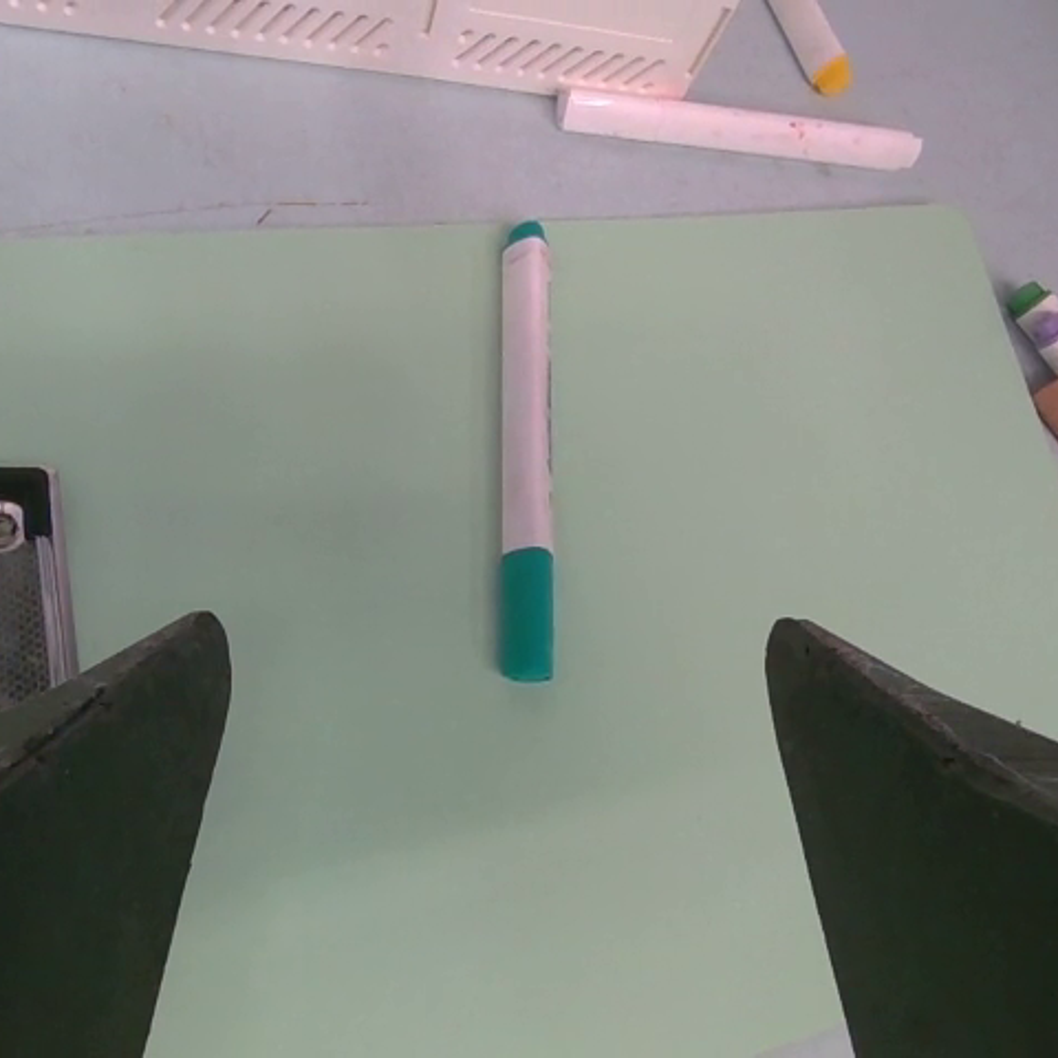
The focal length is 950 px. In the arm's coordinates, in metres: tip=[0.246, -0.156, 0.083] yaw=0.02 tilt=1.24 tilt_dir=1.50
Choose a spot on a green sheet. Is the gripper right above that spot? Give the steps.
Green sheet: pixel (499, 876)
Spot straight below the gripper: (411, 716)
Error right in the picture ~ 0.021 m
Error up in the picture ~ -0.034 m
Picture right, in the arm's axes = (cos(yaw), sin(yaw)) = (cos(0.02), sin(0.02)) = (1.000, 0.020)
Picture up, in the arm's axes = (-sin(yaw), cos(yaw)) = (-0.020, 1.000)
Move = error right * picture right + error up * picture up = 0.021 * (1.000, 0.020) + (-0.034) * (-0.020, 1.000) = (0.022, -0.034) m
Goal = tip + move = (0.246, -0.156) + (0.022, -0.034) = (0.268, -0.190) m
Distance to move = sqrt(0.022**2 + (-0.034)**2) = 0.040 m
Lined up (within 0.02 m)? 0.040 >= 0.02, so no
